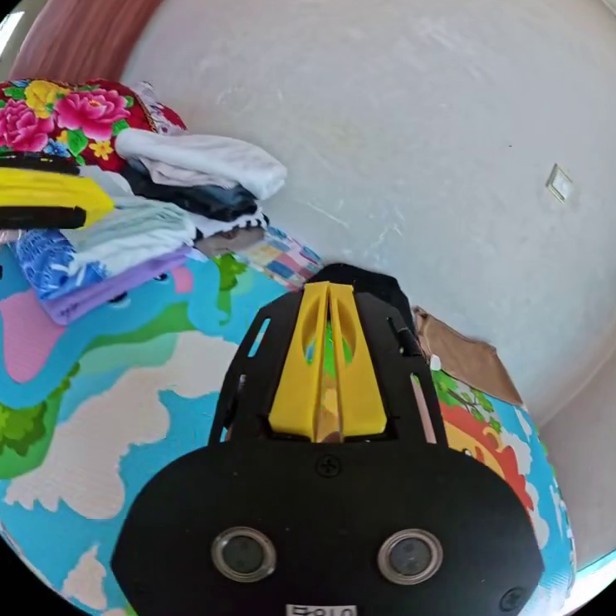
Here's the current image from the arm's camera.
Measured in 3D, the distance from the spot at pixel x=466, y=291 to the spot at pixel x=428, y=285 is 0.185 meters.
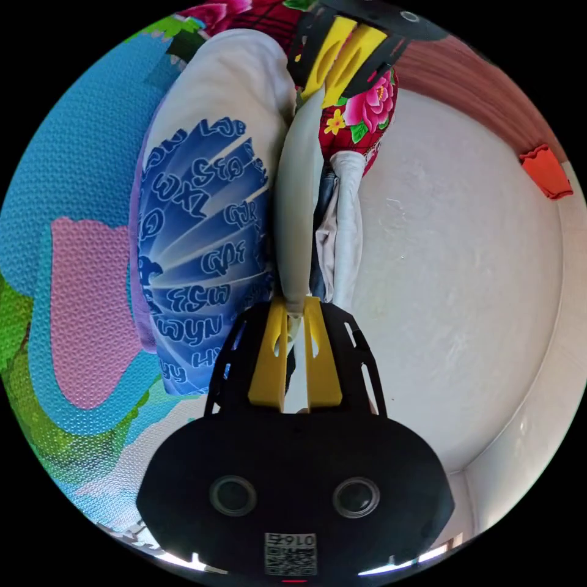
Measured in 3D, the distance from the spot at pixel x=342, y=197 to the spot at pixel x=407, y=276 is 0.689 meters.
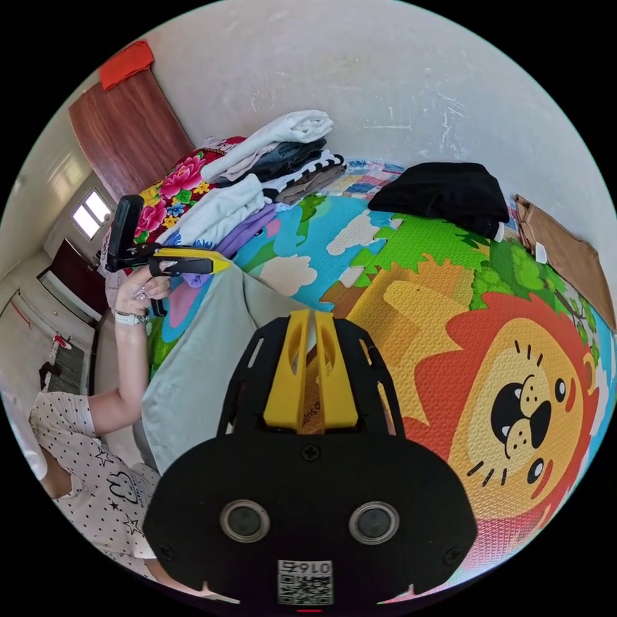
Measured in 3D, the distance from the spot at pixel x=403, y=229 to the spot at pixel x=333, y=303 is 0.246 meters.
